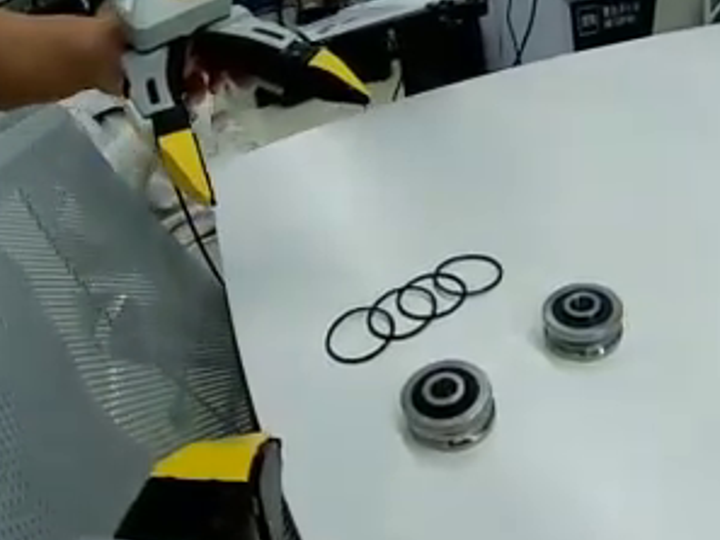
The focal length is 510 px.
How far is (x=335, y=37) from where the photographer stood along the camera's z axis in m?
0.723

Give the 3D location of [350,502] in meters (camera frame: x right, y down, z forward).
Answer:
(-0.010, 0.102, 0.212)

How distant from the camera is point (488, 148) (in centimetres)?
47.4

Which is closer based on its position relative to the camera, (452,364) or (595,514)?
(595,514)

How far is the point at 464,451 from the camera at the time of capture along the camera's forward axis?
216 millimetres

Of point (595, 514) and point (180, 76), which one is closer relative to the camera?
point (595, 514)

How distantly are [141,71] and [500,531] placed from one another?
0.315 meters

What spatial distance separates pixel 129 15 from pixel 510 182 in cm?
32.1

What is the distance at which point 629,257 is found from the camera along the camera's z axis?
0.287m

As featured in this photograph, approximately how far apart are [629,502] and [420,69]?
9.187ft

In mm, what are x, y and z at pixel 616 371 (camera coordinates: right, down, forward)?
(120, 52, 222)

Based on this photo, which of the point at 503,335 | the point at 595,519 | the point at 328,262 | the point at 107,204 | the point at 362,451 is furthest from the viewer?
the point at 328,262

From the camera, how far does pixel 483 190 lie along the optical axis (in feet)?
1.338

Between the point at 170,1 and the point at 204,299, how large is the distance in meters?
0.206

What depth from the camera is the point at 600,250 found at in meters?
0.301

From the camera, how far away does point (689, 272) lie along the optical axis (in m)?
0.257

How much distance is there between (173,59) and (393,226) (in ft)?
0.675

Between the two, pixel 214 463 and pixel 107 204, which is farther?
pixel 107 204

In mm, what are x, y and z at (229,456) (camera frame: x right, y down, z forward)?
(-43, 57, 149)

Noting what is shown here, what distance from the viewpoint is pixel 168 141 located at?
0.268 m

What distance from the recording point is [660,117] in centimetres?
44.9

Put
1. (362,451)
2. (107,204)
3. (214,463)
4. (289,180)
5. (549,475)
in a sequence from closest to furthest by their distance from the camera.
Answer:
1. (214,463)
2. (549,475)
3. (362,451)
4. (107,204)
5. (289,180)

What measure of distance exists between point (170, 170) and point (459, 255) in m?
0.192
